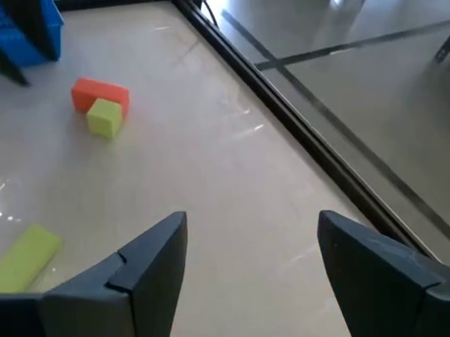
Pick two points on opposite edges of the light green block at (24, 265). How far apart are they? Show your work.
True span ≈ 3.3 cm
Opposite edges: (8, 251), (36, 276)
Span in pixels = √((36 − 8)² + (276 − 251)²) = 38 px
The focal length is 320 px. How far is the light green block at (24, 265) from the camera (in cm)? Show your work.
Distance from the camera = focal length × true span / span in pixels = 320 × 3.3 / 38 = 27.8 cm
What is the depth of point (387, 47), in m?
2.383
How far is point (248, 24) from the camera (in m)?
2.194
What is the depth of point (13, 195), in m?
0.313
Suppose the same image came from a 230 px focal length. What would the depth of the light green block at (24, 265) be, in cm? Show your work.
Distance from the camera = focal length × true span / span in pixels = 230 × 3.3 / 38 = 20.0 cm
